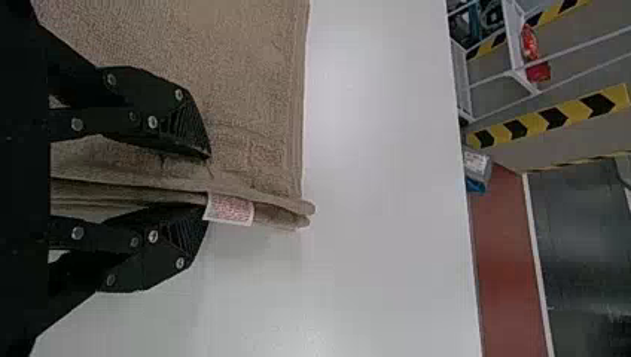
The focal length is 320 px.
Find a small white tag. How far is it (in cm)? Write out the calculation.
Location: (228, 210)
Edges: (227, 224), (232, 196)
Apparent span = √((232 − 227)² + (224 − 196)²) = 28 px
Actual span ≈ 1.8 cm
Distance = focal length × actual span / apparent span = 320 × 1.8 / 28 = 20.6 cm
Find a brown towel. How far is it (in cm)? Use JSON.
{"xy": [222, 46], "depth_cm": 24.6}
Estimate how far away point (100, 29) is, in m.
0.20
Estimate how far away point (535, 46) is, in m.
1.72
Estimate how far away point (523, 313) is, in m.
2.15
